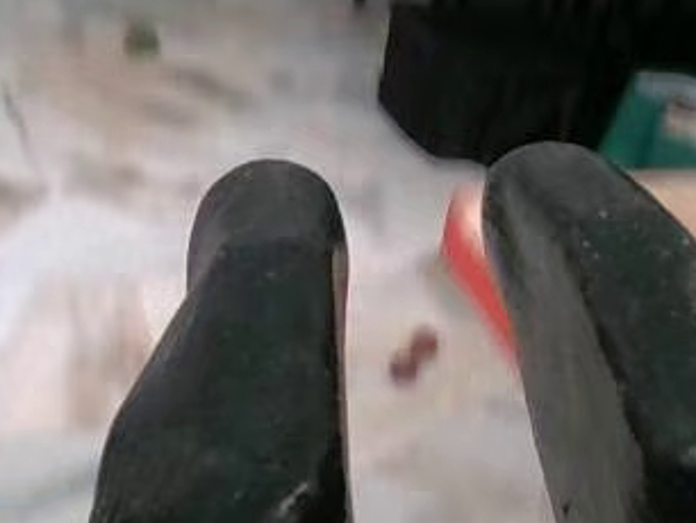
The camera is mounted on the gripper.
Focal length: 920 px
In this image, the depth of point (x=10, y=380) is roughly 121.7 centimetres.
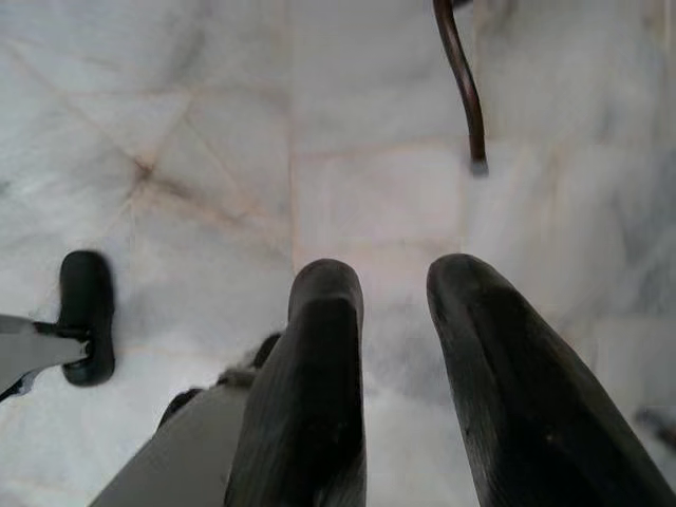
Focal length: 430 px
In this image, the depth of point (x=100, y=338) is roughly 60.6 centimetres.
